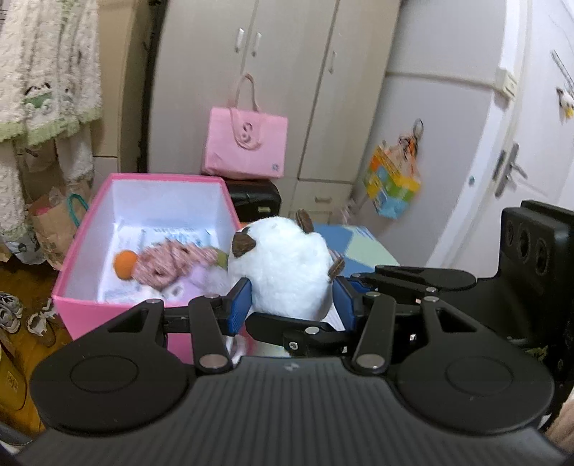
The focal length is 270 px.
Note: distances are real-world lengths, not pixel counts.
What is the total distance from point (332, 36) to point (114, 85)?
0.964 m

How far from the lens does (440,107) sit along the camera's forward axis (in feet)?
2.812

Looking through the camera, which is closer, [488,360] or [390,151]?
[488,360]

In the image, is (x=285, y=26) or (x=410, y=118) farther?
(x=410, y=118)

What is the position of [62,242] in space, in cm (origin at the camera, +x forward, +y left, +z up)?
(75.7, 88.0, -7.9)

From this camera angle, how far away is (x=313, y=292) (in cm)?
14.8

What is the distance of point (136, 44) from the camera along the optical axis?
849 millimetres

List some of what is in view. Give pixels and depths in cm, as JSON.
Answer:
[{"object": "pink knitted soft toy", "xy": [172, 262], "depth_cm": 27.9}, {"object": "round white plush toy", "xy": [283, 265], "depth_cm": 15.0}, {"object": "orange ball", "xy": [125, 264], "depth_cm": 31.8}, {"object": "pink tote bag", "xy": [246, 143], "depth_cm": 99.1}, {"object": "open pink box", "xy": [83, 251], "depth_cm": 24.0}]

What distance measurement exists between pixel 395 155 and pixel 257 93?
2.039ft

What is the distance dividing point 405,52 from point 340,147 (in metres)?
0.604

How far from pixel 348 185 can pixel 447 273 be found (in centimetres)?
127.9

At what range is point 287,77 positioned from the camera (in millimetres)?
1010

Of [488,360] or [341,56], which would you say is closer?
[488,360]

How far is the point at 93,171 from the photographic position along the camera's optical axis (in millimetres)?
1007

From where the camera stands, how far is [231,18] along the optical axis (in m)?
0.801

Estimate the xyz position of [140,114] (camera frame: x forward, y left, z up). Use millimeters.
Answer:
(1093, 735, 530)

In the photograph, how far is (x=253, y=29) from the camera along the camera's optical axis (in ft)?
2.798

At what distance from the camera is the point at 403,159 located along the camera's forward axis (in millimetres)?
1001
